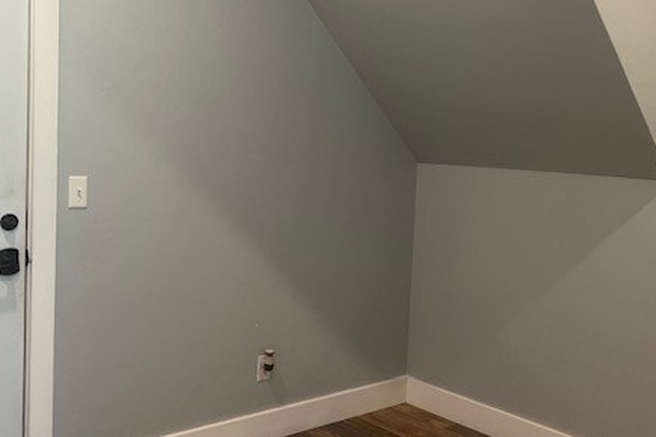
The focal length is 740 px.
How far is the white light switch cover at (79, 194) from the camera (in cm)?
268.9
